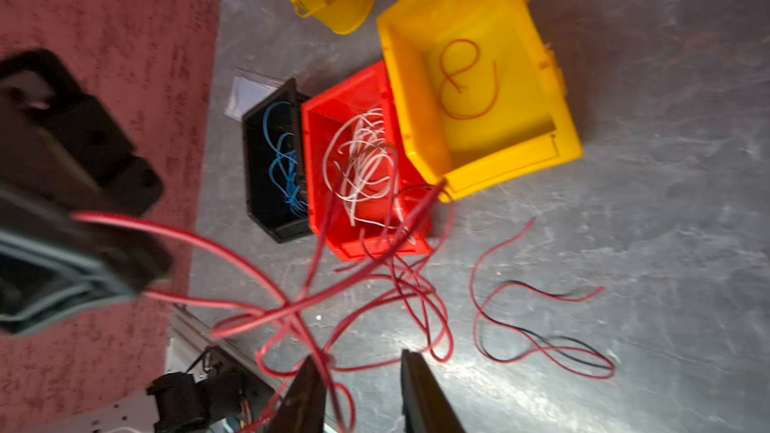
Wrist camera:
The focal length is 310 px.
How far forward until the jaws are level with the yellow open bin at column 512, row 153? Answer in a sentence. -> The remaining forward travel before the fingers are even with the yellow open bin at column 512, row 153 is 7.3 in.
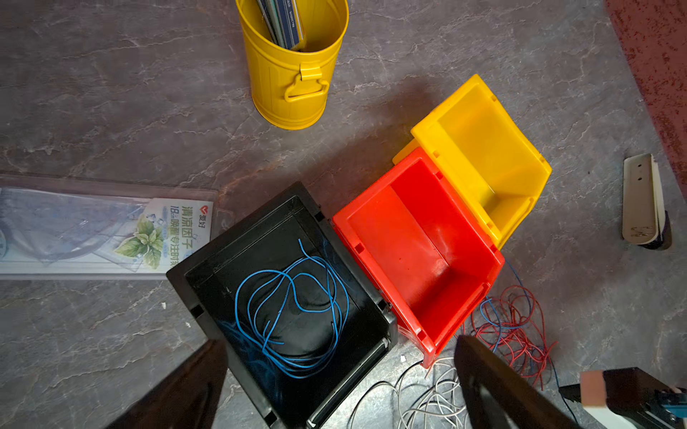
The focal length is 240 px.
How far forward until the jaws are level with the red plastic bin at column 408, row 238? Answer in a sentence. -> The remaining forward travel before the fingers are even with the red plastic bin at column 408, row 238 is 7.8 in.
